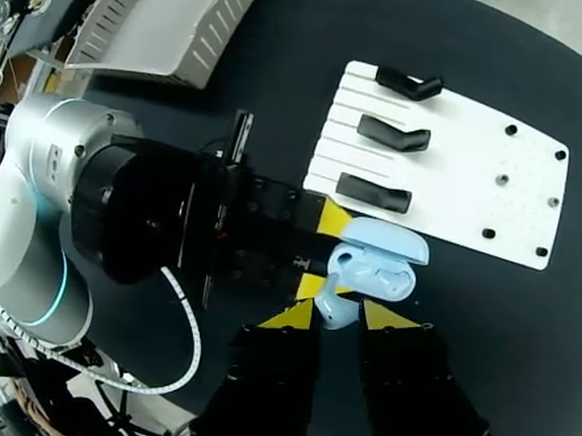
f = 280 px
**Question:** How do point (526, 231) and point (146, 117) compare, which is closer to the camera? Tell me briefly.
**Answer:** Point (526, 231).

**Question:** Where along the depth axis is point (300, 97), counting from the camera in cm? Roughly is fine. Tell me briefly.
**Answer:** Roughly 29 centimetres.

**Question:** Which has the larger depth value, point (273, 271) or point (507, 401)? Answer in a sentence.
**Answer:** I'd go with point (507, 401).

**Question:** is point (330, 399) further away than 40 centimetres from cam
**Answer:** No.

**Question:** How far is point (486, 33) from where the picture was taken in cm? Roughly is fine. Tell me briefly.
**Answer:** Roughly 23 centimetres from the viewpoint.

